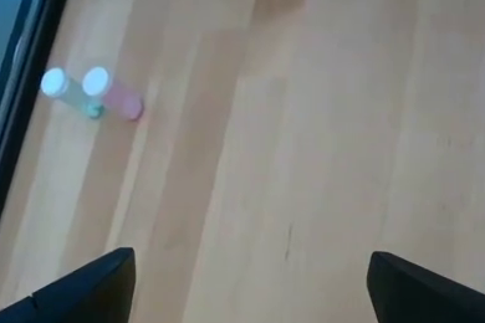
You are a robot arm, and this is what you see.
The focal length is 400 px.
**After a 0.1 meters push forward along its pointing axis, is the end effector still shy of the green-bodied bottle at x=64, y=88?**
Yes

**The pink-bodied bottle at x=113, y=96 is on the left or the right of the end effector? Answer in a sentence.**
To reach the pink-bodied bottle at x=113, y=96, the hand has to go left.

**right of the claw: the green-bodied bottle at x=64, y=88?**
No

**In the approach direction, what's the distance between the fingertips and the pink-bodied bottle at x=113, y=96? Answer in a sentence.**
Along where the gripper points, the separation between its tips and the pink-bodied bottle at x=113, y=96 is 27.0 centimeters.

